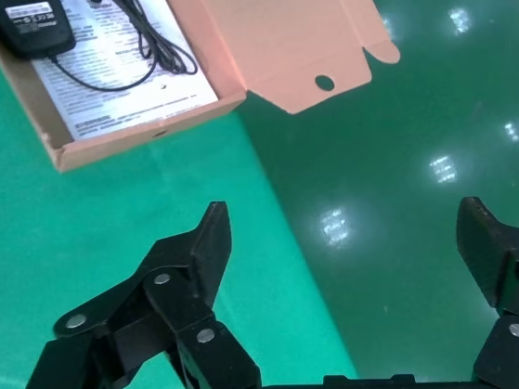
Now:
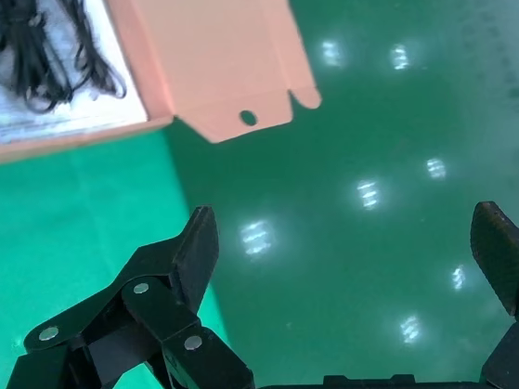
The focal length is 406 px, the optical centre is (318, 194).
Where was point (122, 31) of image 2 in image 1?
[182, 12]
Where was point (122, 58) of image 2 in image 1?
[183, 36]
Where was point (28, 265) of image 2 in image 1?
[122, 266]
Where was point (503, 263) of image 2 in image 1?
on the gripper
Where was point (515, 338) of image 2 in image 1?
on the gripper
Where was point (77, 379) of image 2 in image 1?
on the gripper
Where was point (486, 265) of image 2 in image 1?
on the gripper
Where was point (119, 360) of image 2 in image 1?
on the gripper
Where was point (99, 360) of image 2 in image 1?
on the gripper
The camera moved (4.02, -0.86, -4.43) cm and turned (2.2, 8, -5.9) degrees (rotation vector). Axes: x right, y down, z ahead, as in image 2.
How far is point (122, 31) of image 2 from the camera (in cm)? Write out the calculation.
In image 1: (182, 12)
Lens distortion: small
With the camera's turn undone = (182, 12) rotated by (-2.2, -8, 5.9) degrees = (139, 5)
Parallax in y = 5 - 31 = -26 px
Pixels from centre = 5 - 194 = -189 px
Depth = (focal length * move down - pixels from centre * move ahead) / parallax = (406 * (-0.86) - (-189) * (-4.43)) / (-26) = (-349.16 - 837.27) / (-26) = -1186.43 / (-26) = 45.6 cm
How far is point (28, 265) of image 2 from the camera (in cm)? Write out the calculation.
In image 1: (122, 266)
Lens distortion: small
With the camera's turn undone = (122, 266) rotated by (-2.2, -8, 5.9) degrees = (37, 263)
Parallax in x = 37 - 28 = 9 px, too small to triangulate
Depth by eye ~ 35.9 cm
